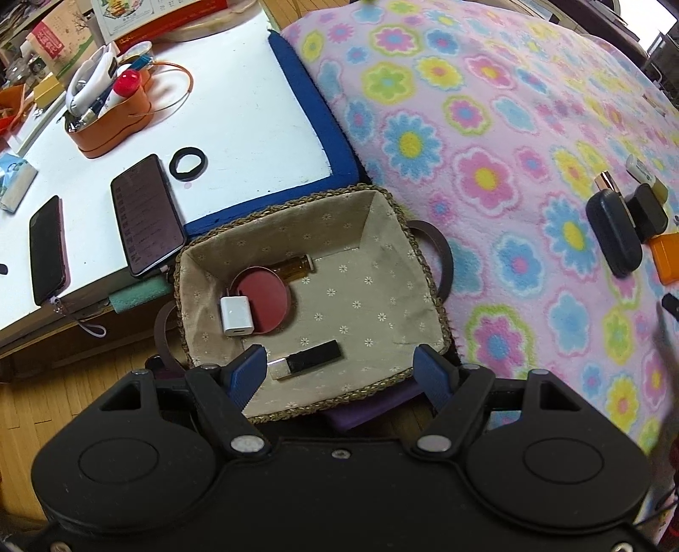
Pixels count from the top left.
Q: Give a pixel on a white table, and its distance along the optical axis in cm. Answer 'absent' if you can't see it.
A: 238,106, 38.1 cm
Q: What is the depth value of the black stick at pixel 308,359? Report lengths in cm. Answer 'absent' if you can't see it.
A: 33.7 cm
Q: Say whether the lined wicker basket at pixel 418,255 is located less than 10 cm from the camera that shot this. Answer 'absent' if you can't see it.
A: no
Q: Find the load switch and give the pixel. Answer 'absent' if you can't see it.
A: absent
Q: I'm checking: the amber bottle further than 20 cm from the camera? Answer 'absent' if you can't see it.
A: yes
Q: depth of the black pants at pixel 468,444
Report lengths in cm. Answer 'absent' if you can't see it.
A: absent
